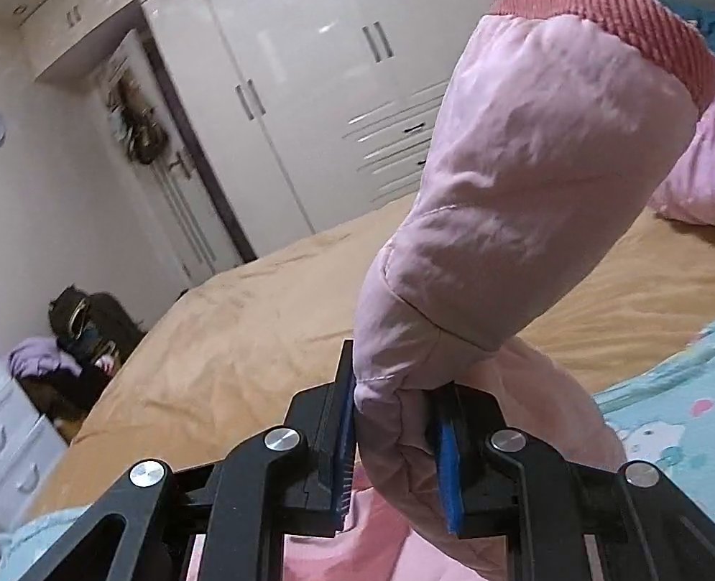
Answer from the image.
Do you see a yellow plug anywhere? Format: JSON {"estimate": false}
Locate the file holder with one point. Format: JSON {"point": null}
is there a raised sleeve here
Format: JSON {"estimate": true}
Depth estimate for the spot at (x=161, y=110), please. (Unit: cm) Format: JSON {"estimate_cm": 247}
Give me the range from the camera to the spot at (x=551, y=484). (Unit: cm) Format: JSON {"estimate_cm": 6}
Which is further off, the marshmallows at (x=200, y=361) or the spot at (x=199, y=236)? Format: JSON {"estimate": null}
